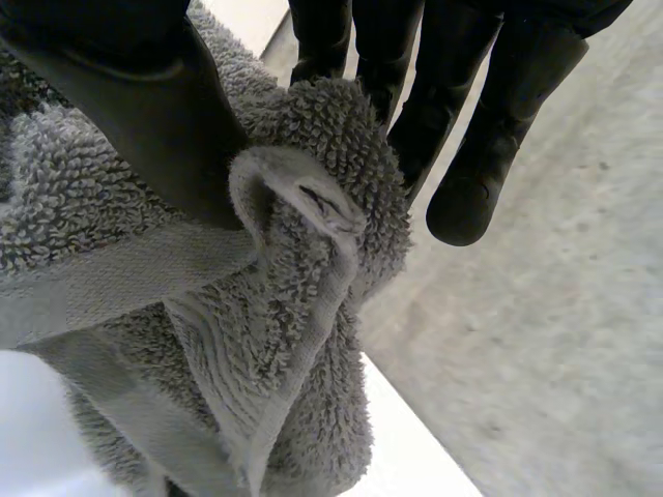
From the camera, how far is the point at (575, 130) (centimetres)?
52.8cm
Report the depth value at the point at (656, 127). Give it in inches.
18.9in
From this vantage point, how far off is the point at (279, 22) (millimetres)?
838mm
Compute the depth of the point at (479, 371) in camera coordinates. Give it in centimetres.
57.4cm
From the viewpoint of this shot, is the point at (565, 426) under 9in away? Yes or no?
no
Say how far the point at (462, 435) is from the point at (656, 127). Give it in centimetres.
46.8cm
